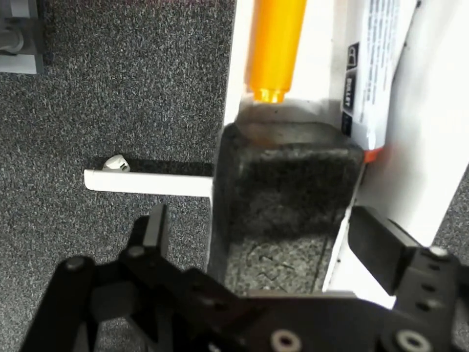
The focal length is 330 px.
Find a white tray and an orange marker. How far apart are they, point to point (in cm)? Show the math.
White tray: pixel (431, 162), depth ≈ 13.5 cm
Orange marker: pixel (277, 43), depth ≈ 12.4 cm
Gap across the image ≈ 7.8 cm
Depth gap = 13.5 - 12.4 = 1.1 cm
Total distance = √(gap across the image² + depth gap²) = √(7.8² + 1.1²) = 7.9 cm
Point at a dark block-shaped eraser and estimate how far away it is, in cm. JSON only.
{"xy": [289, 195], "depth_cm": 12.9}
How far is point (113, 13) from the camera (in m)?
0.836
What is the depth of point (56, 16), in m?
0.838
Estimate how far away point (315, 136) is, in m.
0.130
